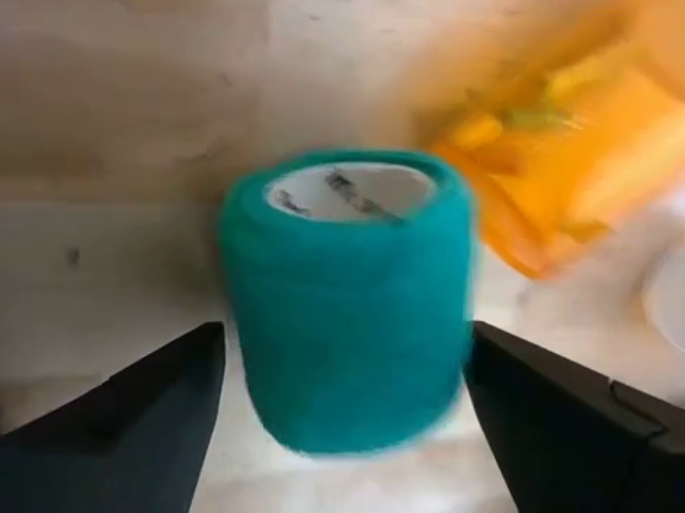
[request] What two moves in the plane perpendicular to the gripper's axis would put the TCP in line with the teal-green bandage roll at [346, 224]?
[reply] Left by 0.3 centimetres; up by 3.5 centimetres.
